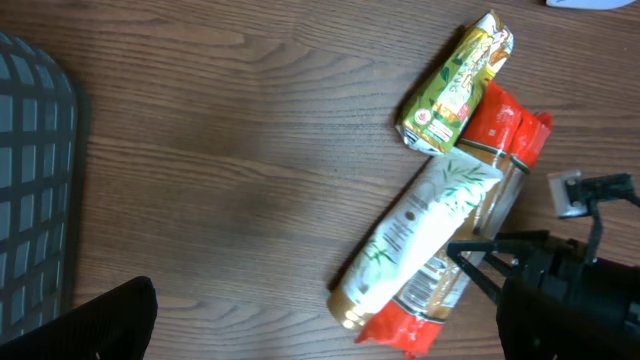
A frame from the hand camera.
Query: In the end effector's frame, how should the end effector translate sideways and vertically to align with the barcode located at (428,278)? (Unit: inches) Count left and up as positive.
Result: -4.3, -6.3
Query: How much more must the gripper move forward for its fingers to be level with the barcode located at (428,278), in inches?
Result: 7.1
